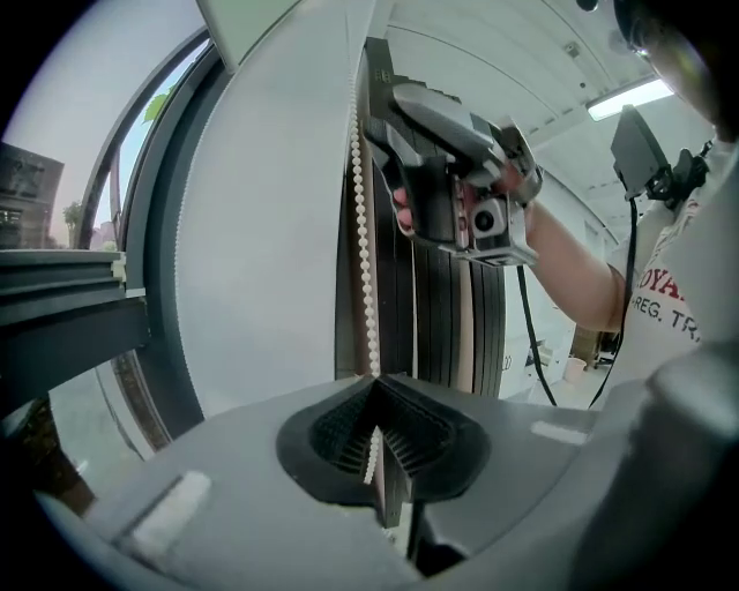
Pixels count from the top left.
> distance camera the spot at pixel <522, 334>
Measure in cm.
105.5
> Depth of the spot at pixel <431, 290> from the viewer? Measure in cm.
40.5
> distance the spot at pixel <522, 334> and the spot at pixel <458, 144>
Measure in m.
1.507
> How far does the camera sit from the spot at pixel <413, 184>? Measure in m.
0.146
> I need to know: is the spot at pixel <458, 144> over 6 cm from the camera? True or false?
True
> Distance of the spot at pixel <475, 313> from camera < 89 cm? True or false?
True
